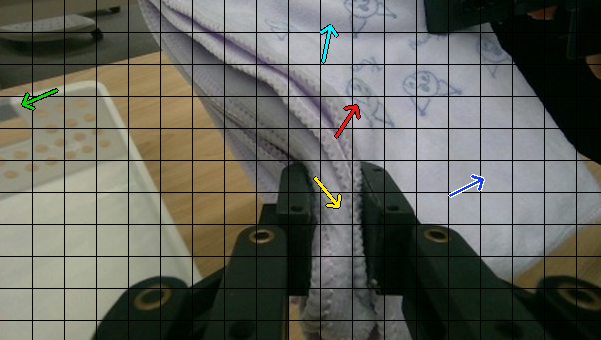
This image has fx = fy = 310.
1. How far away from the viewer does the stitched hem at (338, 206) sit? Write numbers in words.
Nine centimetres
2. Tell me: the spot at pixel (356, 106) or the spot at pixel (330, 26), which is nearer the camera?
The spot at pixel (356, 106)
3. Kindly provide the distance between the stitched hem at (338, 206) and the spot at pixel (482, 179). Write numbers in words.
Eight centimetres
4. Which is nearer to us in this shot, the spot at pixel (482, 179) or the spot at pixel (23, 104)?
The spot at pixel (482, 179)
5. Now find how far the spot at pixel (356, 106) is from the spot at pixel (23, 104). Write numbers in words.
Twenty-seven centimetres
